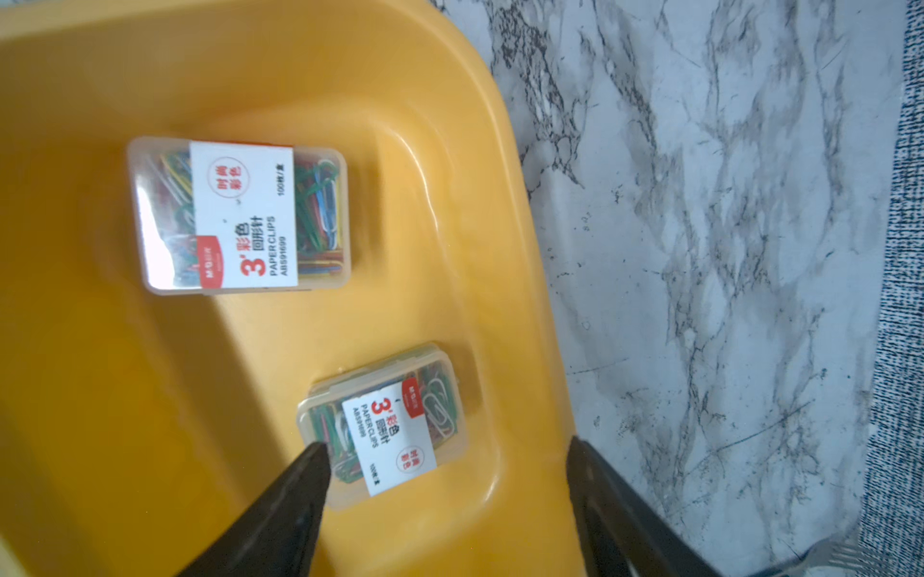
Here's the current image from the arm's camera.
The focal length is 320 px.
How far off is the storage box @ (451, 199) from the fingertips in each gripper direction, in centimetres? Use signs: + is right and up and forward. -> [-0.1, +5.2, +8.5]
